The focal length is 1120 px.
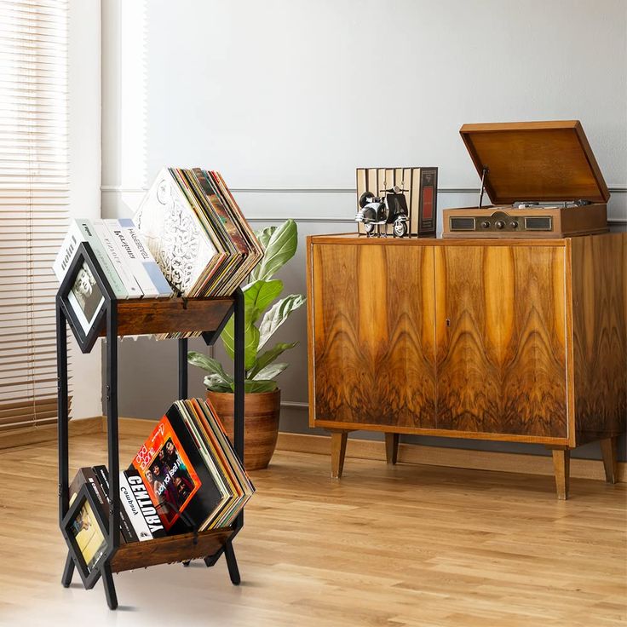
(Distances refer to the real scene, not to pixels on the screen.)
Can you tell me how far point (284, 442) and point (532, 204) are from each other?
1.57 metres

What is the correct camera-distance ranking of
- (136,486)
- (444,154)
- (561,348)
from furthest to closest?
(444,154)
(561,348)
(136,486)

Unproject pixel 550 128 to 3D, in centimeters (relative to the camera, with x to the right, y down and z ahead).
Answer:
(84, -65, 396)

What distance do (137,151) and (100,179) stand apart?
25 centimetres

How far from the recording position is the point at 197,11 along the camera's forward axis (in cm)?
518

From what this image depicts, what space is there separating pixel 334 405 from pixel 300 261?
2.89ft

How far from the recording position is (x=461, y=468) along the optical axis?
458 centimetres

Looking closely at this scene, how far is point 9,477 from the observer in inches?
176

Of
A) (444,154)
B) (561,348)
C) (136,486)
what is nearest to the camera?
(136,486)

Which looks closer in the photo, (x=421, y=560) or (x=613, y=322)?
(x=421, y=560)

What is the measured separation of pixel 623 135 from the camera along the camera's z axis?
4.23 m

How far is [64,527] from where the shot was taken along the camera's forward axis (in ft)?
9.64

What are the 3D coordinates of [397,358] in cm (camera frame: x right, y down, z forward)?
(31, 17, 418)

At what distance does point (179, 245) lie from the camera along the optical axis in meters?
2.88

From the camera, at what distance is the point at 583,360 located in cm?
395

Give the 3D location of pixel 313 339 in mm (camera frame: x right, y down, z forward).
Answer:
(-2, 100, 4332)

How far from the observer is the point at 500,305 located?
3.99 metres

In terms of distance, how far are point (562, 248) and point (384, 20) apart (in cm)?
142

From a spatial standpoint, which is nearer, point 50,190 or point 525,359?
point 525,359

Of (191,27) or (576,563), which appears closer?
(576,563)

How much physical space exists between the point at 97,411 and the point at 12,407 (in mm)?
532

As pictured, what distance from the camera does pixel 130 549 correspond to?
9.20 feet

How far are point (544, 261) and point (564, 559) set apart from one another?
3.64ft
